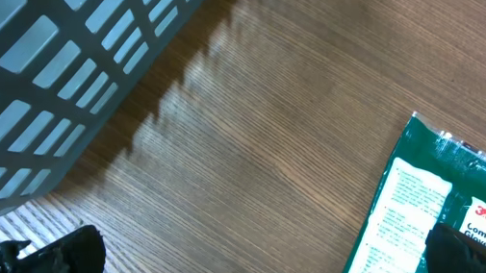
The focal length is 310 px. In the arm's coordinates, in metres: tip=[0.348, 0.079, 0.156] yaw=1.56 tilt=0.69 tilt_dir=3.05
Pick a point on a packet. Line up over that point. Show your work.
Packet: pixel (421, 218)
Spot straight below the gripper: (252, 218)
Gap right in the picture ≈ 0.140 m
Gap up in the picture ≈ 0.001 m
Picture right, in the arm's axes = (cos(yaw), sin(yaw)) = (cos(1.56), sin(1.56)) = (0.011, 1.000)
Picture up, in the arm's axes = (-sin(yaw), cos(yaw)) = (-1.000, 0.011)
Move = gap right × picture right + gap up × picture up = 0.140 × (0.011, 1.000) + 0.001 × (-1.000, 0.011) = (0.001, 0.140) m
New position = tip + move = (0.348, 0.079) + (0.001, 0.140) = (0.349, 0.219) m
Length of the move = √(0.001² + 0.140²) = 0.140 m
Already lined up (within 0.02 m)? 0.140 ≥ 0.02, so no
